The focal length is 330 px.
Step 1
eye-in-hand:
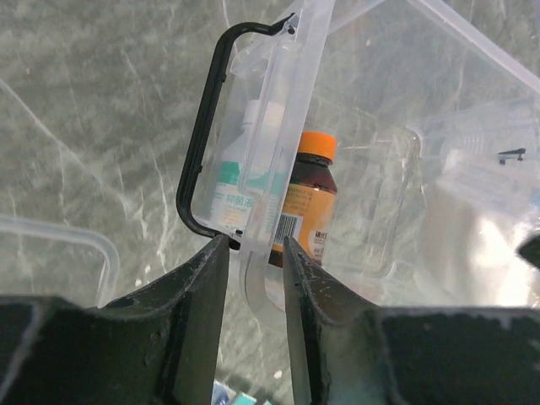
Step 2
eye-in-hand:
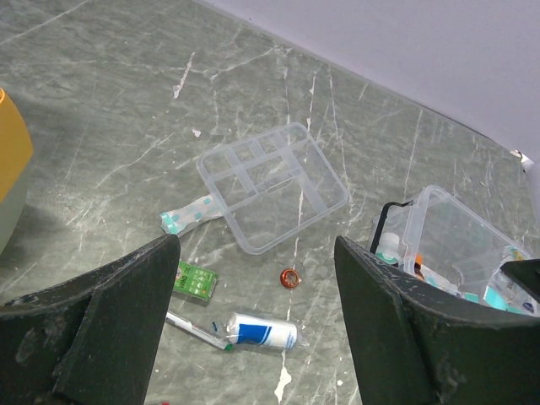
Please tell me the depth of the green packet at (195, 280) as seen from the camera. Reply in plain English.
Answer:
Relative to the camera, the green packet at (195, 280) sits at a depth of 38.7 cm.
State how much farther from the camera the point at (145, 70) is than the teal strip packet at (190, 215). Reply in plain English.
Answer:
Taking the teal strip packet at (190, 215) as the reference, the point at (145, 70) is farther away by 7.6 cm.
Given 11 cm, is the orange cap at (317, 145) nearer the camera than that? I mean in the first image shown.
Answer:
No.
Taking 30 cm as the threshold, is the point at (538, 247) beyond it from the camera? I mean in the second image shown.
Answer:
Yes.
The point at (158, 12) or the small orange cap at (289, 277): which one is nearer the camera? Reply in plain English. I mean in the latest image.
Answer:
Of the point at (158, 12) and the small orange cap at (289, 277), the camera is closer to the small orange cap at (289, 277).
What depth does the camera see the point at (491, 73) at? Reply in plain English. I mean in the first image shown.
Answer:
The depth of the point at (491, 73) is 37.0 cm.
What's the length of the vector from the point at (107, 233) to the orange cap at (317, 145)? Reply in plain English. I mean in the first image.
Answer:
From the point at (107, 233) to the orange cap at (317, 145) it is 15.3 cm.
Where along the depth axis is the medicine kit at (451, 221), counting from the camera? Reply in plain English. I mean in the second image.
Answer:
The medicine kit at (451, 221) has a depth from the camera of 49.6 cm.
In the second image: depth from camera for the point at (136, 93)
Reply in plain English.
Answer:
The camera sees the point at (136, 93) at a depth of 47.3 cm.
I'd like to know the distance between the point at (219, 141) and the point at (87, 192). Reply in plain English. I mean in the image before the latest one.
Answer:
A straight line from the point at (219, 141) to the point at (87, 192) would be 9.3 cm long.
